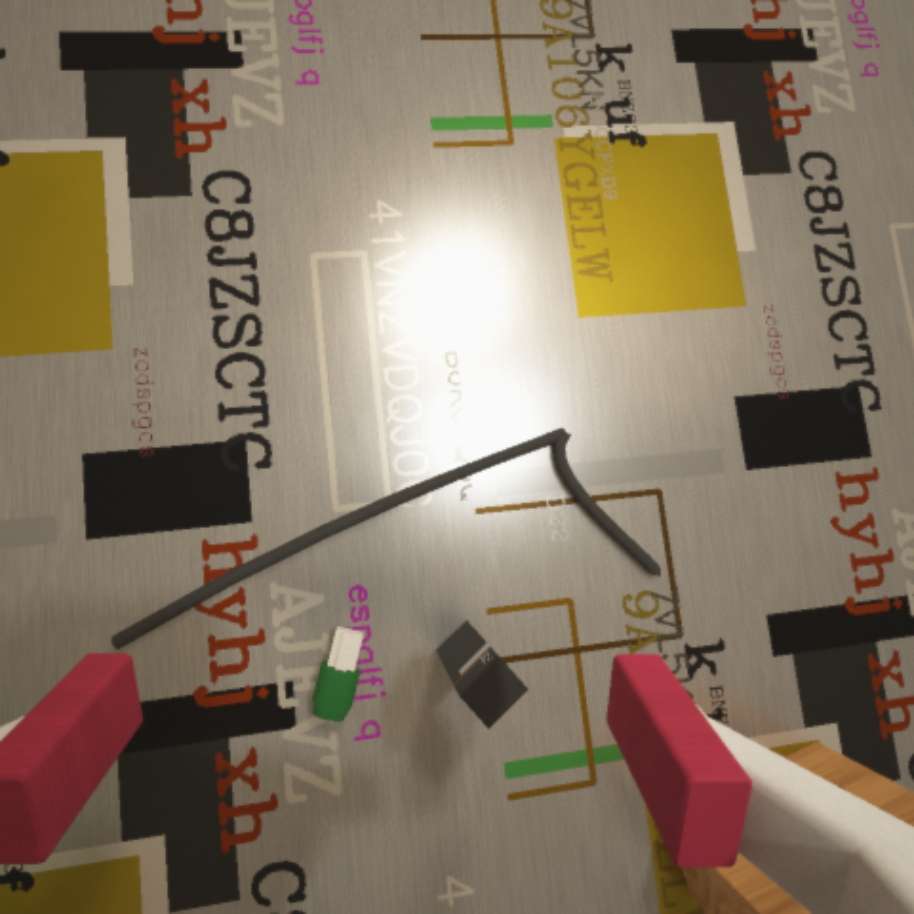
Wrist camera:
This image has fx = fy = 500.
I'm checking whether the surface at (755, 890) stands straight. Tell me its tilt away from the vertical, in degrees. 0°
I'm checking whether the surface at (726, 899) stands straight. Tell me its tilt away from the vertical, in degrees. 0°
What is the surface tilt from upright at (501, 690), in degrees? 90°
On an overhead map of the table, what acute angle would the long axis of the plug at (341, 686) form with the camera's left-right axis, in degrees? 77°
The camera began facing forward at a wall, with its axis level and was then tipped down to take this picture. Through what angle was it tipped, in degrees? 78°
